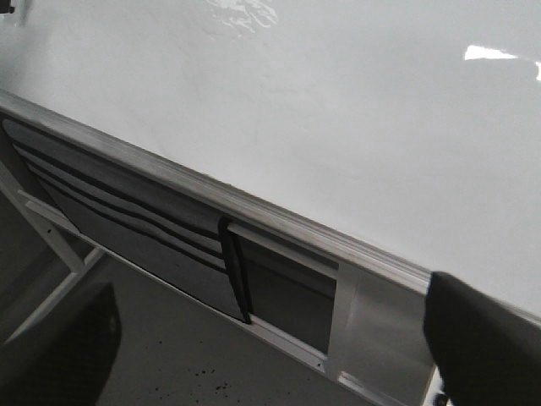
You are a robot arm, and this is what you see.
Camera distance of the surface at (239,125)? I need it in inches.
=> Around 12.7 in.
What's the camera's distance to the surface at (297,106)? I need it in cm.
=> It's 29.5 cm away.
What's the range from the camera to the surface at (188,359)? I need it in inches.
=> It's 42.8 in away.
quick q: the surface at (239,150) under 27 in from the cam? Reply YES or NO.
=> YES
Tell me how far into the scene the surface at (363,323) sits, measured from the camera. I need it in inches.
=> Roughly 18.1 in.
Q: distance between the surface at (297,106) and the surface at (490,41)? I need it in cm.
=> Somewhere around 12.3 cm.
